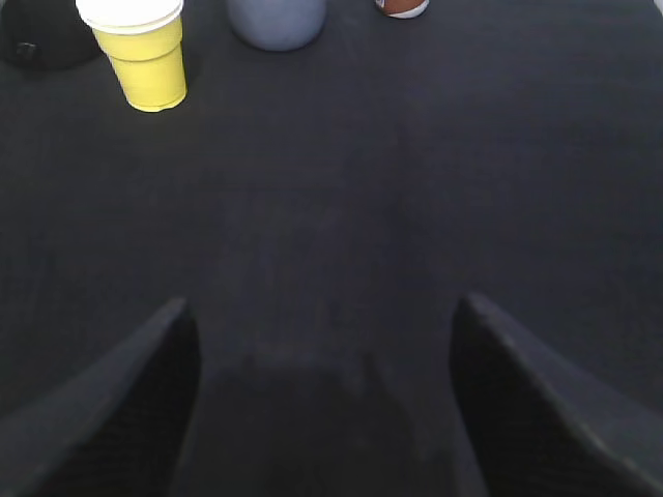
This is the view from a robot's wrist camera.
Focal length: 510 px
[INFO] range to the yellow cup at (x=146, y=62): 35.9 centimeters.
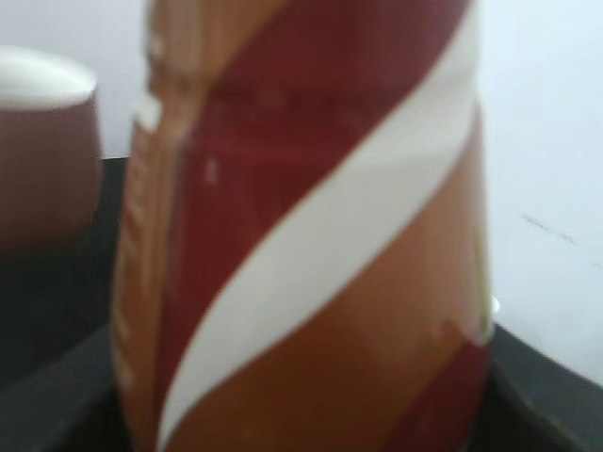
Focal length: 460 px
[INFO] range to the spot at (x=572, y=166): 43.8 centimeters.
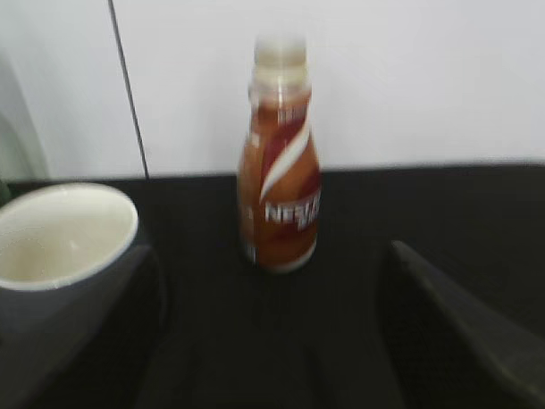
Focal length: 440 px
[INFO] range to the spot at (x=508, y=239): 33.0 centimeters.
